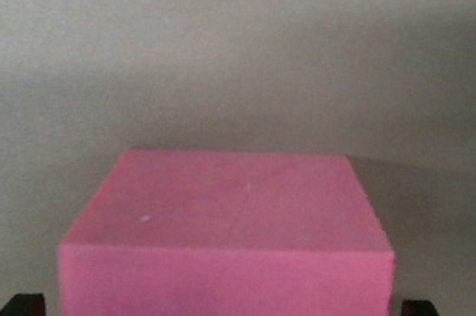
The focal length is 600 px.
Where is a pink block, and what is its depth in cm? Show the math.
Pixel: (228, 274)
Endpoints: (62, 308), (388, 308)
Apparent size = 388 − 62 = 326 px
Real size ≈ 5.8 cm
Distance = focal length × real size / apparent size = 600 × 5.8 / 326 = 10.7 cm
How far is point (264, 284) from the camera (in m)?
0.106
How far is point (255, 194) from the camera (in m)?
0.131
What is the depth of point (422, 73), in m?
0.157
